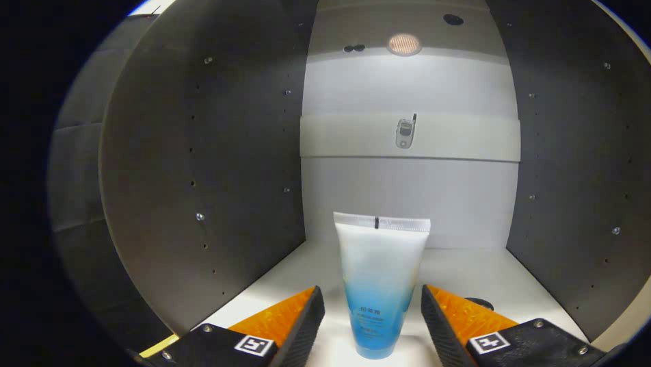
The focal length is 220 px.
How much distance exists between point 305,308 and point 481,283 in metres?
0.21

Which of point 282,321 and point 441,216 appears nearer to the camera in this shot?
point 282,321

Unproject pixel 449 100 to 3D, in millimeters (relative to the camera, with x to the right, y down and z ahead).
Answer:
(168, -140, 263)

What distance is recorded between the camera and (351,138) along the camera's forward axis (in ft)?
1.03

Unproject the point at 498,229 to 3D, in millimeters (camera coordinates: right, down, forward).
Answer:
(253, 77, 253)

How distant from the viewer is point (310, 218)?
14.00 inches

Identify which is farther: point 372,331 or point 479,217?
point 479,217

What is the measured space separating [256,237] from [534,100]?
15.76 inches

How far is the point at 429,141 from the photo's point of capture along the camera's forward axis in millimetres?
276

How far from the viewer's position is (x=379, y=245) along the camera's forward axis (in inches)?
4.11

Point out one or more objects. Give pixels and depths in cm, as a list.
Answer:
- tube (380, 282): 10.7 cm
- cabinet (240, 166): 22.9 cm
- mobile phone (405, 132): 28.7 cm
- round lamp (404, 44): 28.0 cm
- pale rail (479, 138): 25.0 cm

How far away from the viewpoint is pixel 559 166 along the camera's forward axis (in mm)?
135

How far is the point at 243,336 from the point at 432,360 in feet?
0.44

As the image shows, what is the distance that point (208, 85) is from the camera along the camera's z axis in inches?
6.68

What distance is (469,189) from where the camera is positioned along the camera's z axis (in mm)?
263

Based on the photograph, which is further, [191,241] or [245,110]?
[245,110]

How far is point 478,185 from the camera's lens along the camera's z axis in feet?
0.84

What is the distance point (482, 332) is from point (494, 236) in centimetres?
27.1
